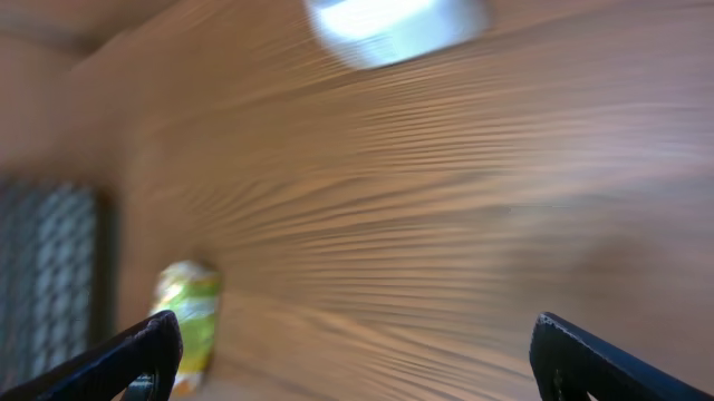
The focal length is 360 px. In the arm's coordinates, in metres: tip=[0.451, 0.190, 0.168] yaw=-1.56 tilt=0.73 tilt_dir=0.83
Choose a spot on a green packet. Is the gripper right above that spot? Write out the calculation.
Green packet: at (190, 283)
Going straight down, the gripper lands at: (499, 262)
Error right in the picture ~ -0.310 m
Error up in the picture ~ -0.045 m
Picture right, in the arm's axes = (cos(yaw), sin(yaw)) = (cos(-1.56), sin(-1.56)) = (0.011, -1.000)
Picture up, in the arm's axes = (-sin(yaw), cos(yaw)) = (1.000, 0.011)
Move = error right * picture right + error up * picture up = -0.310 * (0.011, -1.000) + (-0.045) * (1.000, 0.011) = (-0.048, 0.310) m
Goal = tip + move = (0.451, 0.190) + (-0.048, 0.310) = (0.403, 0.500) m
Distance to move = sqrt((-0.048)**2 + 0.310**2) = 0.314 m
Lined up (within 0.02 m)? 0.314 >= 0.02, so no
